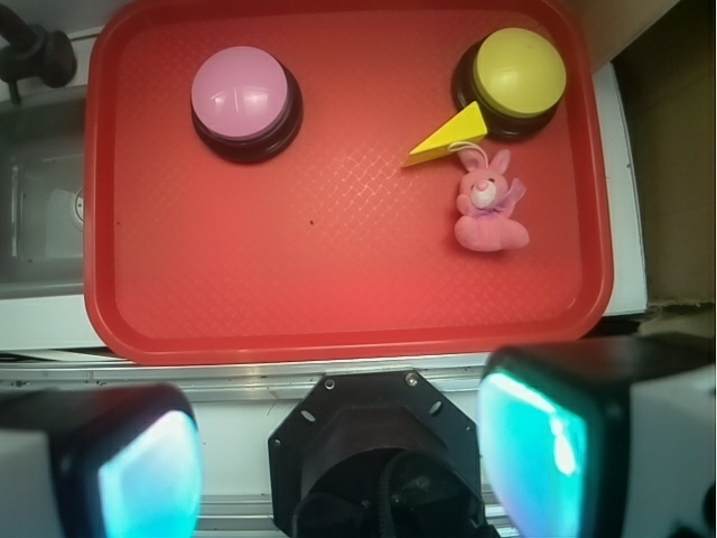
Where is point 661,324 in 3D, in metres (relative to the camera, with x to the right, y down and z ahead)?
(0.277, 0.043, 0.296)

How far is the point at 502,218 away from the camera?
27.0 cm

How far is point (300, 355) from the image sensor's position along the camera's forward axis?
0.288m

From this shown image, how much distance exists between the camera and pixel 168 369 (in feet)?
0.955

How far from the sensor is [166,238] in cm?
29.5

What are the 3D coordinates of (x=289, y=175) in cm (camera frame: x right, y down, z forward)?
(-4.1, -8.0, 29.8)

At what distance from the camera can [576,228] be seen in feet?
0.988

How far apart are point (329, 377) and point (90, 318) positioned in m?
0.194

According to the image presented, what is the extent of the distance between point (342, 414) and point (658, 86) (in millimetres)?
369

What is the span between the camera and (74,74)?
30.5 centimetres

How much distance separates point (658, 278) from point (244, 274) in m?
0.349

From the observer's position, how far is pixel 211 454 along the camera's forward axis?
0.289 meters

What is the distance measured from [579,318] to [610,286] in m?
0.036

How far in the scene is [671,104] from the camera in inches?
10.50

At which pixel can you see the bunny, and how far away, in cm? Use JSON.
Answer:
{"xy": [490, 207], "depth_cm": 26.7}
